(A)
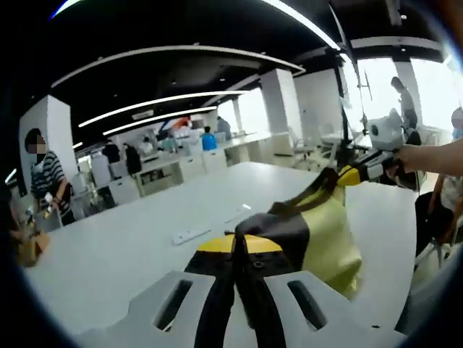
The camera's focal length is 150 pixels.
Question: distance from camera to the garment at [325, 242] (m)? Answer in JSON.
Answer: {"estimate_m": 0.15}

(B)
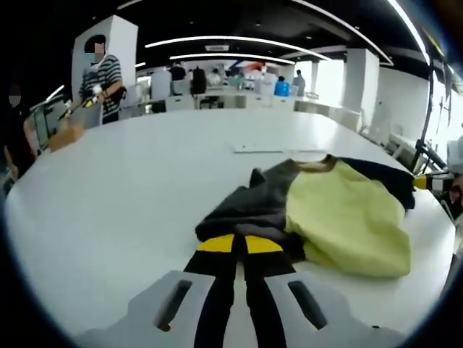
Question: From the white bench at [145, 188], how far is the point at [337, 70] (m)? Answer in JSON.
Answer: {"estimate_m": 5.35}

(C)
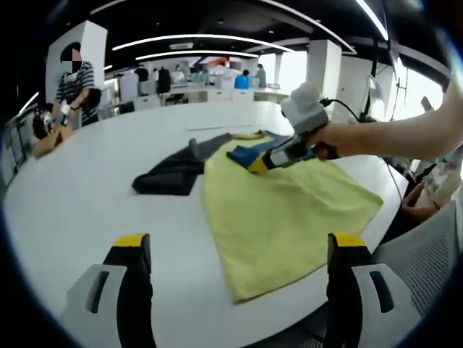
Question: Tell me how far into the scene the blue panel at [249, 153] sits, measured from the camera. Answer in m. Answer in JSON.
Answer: {"estimate_m": 0.35}

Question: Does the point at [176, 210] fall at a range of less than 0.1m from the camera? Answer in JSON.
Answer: {"estimate": false}

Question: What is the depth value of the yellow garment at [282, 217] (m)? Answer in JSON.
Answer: {"estimate_m": 0.22}

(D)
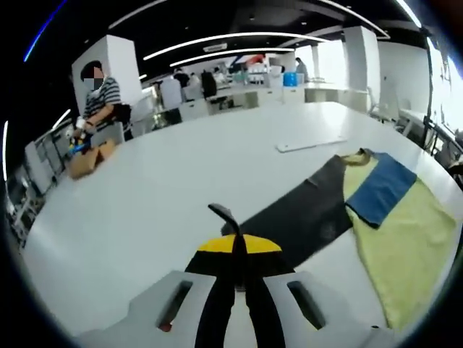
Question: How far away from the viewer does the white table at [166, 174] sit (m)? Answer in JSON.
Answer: {"estimate_m": 0.43}

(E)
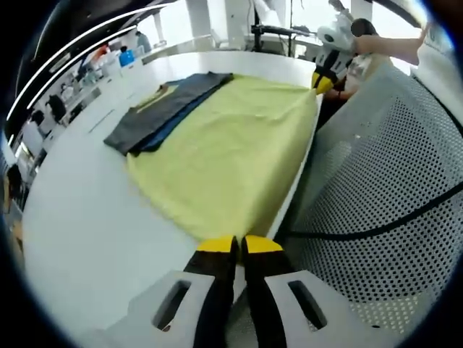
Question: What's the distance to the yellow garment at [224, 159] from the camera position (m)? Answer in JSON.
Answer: {"estimate_m": 0.18}

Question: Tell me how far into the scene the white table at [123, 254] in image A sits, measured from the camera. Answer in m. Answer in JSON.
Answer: {"estimate_m": 0.35}

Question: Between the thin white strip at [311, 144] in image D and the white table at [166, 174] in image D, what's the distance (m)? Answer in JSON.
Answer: {"estimate_m": 0.45}

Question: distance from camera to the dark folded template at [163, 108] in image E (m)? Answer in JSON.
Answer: {"estimate_m": 0.27}

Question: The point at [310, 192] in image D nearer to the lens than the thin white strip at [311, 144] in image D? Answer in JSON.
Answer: {"estimate": true}

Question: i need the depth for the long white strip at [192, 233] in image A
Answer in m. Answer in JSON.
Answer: {"estimate_m": 0.45}

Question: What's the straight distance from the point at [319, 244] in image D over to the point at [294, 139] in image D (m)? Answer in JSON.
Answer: {"estimate_m": 0.37}

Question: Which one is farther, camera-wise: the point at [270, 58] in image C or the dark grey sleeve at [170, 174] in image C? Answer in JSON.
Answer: {"estimate": "point at [270, 58] in image C"}

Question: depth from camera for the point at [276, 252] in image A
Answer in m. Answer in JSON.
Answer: {"estimate_m": 0.08}

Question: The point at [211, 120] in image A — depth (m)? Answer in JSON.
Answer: {"estimate_m": 5.80}

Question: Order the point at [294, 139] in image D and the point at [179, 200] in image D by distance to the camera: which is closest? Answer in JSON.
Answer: {"estimate": "point at [179, 200] in image D"}

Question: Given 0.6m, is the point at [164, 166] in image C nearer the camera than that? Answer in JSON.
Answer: {"estimate": true}

